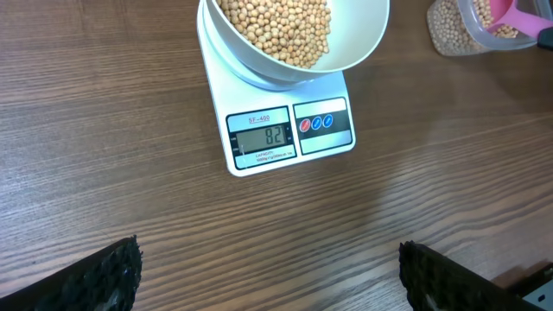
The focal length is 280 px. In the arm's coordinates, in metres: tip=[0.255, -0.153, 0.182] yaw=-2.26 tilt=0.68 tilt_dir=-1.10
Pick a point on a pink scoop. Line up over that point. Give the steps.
Pink scoop: at (529, 22)
Spot straight below the gripper: (216, 218)
Gap right in the picture ≈ 0.336 m
Gap up in the picture ≈ 0.224 m
Picture right, in the arm's axes = (cos(yaw), sin(yaw)) = (cos(-2.26), sin(-2.26)) = (-0.636, -0.772)
Picture up, in the arm's axes = (-sin(yaw), cos(yaw)) = (0.772, -0.636)
Move = gap right × picture right + gap up × picture up = 0.336 × (-0.636, -0.772) + 0.224 × (0.772, -0.636) = (-0.041, -0.402) m
New position = tip + move = (0.255, -0.153) + (-0.041, -0.402) = (0.214, -0.555) m
Length of the move = √((-0.041)² + (-0.402)²) = 0.404 m
Lined up already (within 0.02 m)? 0.404 ≥ 0.02, so no
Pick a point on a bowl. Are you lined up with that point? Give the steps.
Bowl: at (359, 15)
Spot straight below the gripper: (216, 218)
Gap right in the picture ≈ 0.123 m
Gap up in the picture ≈ 0.200 m
Picture right, in the arm's axes = (cos(yaw), sin(yaw)) = (cos(-2.26), sin(-2.26)) = (-0.636, -0.772)
Picture up, in the arm's axes = (-sin(yaw), cos(yaw)) = (0.772, -0.636)
Move = gap right × picture right + gap up × picture up = 0.123 × (-0.636, -0.772) + 0.200 × (0.772, -0.636) = (0.076, -0.222) m
New position = tip + move = (0.255, -0.153) + (0.076, -0.222) = (0.331, -0.375) m
Length of the move = √(0.076² + (-0.222)²) = 0.235 m
Lined up (within 0.02 m)? 0.235 ≥ 0.02, so no
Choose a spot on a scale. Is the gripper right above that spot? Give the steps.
Scale: at (285, 120)
Spot straight below the gripper: (216, 218)
Gap right in the picture ≈ 0.066 m
Gap up in the picture ≈ 0.101 m
Picture right, in the arm's axes = (cos(yaw), sin(yaw)) = (cos(-2.26), sin(-2.26)) = (-0.636, -0.772)
Picture up, in the arm's axes = (-sin(yaw), cos(yaw)) = (0.772, -0.636)
Move = gap right × picture right + gap up × picture up = 0.066 × (-0.636, -0.772) + 0.101 × (0.772, -0.636) = (0.036, -0.115) m
New position = tip + move = (0.255, -0.153) + (0.036, -0.115) = (0.291, -0.268) m
Length of the move = √(0.036² + (-0.115)²) = 0.121 m
Lined up (within 0.02 m)? 0.121 ≥ 0.02, so no
